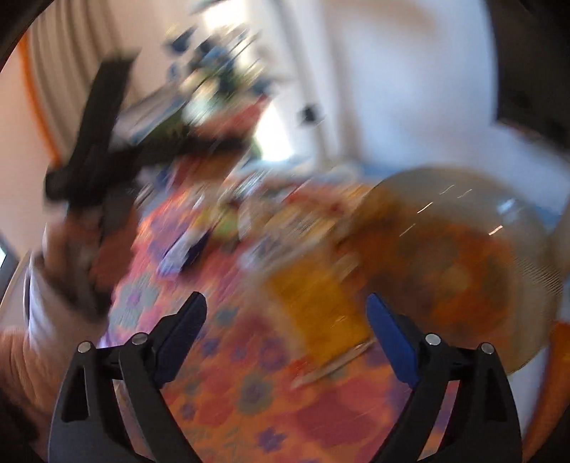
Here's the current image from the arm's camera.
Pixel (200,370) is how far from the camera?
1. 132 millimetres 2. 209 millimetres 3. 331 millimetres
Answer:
2
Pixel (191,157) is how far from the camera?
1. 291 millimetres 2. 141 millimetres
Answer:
2
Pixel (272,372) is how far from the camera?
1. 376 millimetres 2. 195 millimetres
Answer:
2
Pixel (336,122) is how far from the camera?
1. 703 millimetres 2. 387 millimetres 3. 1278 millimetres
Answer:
2
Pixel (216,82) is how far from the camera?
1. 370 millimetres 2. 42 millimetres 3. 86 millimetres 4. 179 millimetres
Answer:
1
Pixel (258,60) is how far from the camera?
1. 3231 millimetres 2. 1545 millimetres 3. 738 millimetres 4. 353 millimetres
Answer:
4
